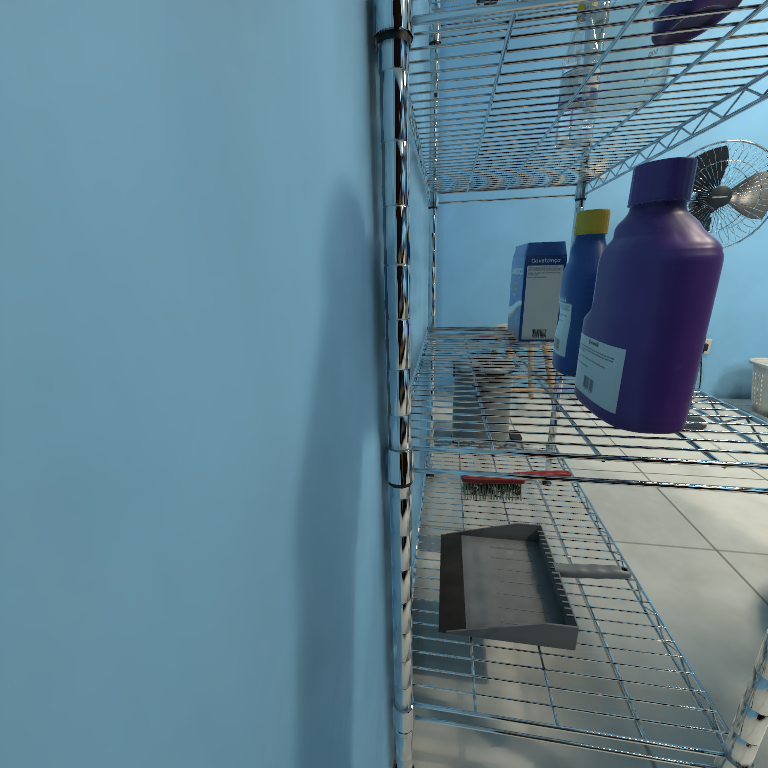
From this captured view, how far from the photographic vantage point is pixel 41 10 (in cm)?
6.0

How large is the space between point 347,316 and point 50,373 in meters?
0.196

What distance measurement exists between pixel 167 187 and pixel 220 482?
0.264ft

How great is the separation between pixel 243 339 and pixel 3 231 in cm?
6.8

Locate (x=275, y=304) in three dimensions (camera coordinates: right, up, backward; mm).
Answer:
(-43, 31, -145)

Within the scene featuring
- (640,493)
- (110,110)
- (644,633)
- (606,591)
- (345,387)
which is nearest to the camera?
(110,110)

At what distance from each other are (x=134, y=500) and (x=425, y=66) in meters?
1.198

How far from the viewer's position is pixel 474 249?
2063 millimetres

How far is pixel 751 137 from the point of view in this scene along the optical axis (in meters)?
1.726

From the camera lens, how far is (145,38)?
0.265ft

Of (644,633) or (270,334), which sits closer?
(270,334)

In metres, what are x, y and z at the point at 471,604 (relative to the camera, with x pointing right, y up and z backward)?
(0.158, -0.399, -0.666)

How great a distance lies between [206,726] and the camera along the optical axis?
0.353 feet

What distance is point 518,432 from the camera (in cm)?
43.0

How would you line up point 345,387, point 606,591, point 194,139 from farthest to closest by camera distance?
point 606,591 → point 345,387 → point 194,139

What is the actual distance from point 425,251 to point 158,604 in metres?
1.130

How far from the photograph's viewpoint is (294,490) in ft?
0.551

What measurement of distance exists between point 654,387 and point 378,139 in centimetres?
37.8

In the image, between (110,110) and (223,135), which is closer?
(110,110)

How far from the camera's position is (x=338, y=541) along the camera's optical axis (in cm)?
24.2

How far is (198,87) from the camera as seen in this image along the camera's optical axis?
3.86 inches

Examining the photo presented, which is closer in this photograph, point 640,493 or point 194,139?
point 194,139

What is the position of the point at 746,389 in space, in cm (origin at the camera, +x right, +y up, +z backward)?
(201.9, -3.1, -204.9)
